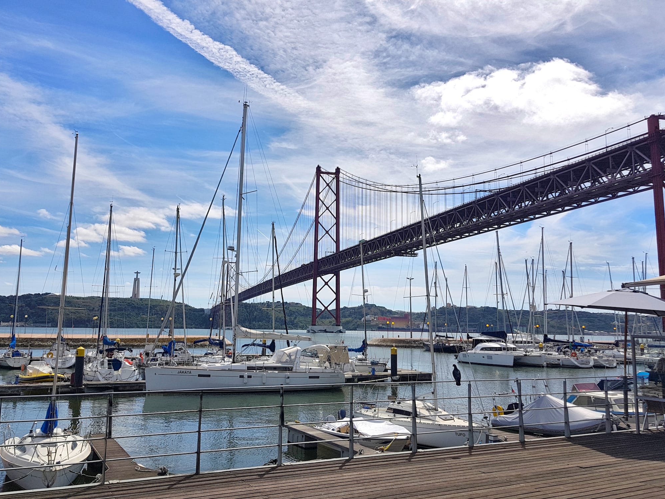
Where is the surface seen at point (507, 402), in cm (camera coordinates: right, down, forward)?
(731, 635, 2144)

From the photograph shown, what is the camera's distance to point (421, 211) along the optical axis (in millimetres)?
22604

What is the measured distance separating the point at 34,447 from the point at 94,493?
5.59m

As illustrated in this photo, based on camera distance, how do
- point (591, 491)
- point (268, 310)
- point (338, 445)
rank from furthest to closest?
point (268, 310) > point (338, 445) > point (591, 491)

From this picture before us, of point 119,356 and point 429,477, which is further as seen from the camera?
point 119,356

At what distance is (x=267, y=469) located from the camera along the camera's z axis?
20.6ft

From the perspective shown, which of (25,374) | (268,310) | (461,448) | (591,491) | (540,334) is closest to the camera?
(591,491)

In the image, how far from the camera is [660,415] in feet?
30.4

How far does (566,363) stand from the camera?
4186 cm

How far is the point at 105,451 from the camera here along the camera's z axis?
5486 mm

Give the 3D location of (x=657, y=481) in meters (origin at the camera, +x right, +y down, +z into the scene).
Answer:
(3.64, 2.59, 5.75)

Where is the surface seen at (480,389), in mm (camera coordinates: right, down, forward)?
(8064, 7613, 28080)

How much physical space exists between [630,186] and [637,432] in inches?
1070

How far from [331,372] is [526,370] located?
21.0 meters

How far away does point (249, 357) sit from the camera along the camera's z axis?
31.6 metres

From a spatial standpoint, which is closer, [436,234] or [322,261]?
[436,234]

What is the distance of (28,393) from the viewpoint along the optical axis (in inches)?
931

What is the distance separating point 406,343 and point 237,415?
186 feet

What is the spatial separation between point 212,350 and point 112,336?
162 feet

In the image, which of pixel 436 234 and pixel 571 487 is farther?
pixel 436 234

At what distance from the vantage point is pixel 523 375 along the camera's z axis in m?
36.1

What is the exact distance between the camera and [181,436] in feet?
53.5

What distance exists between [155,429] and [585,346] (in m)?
44.0
